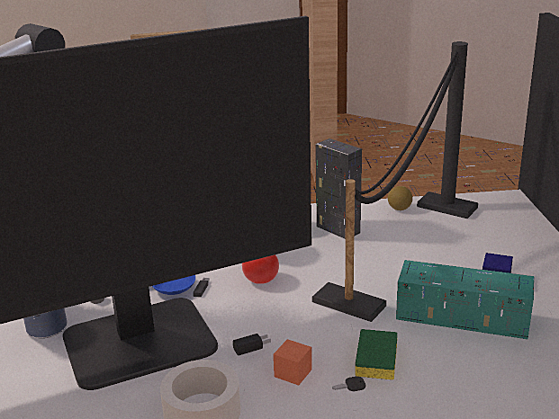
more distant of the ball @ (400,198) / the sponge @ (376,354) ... the ball
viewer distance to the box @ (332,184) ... 143.4 cm
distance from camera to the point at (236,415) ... 100.6 cm
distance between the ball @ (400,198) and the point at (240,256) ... 47.6 cm
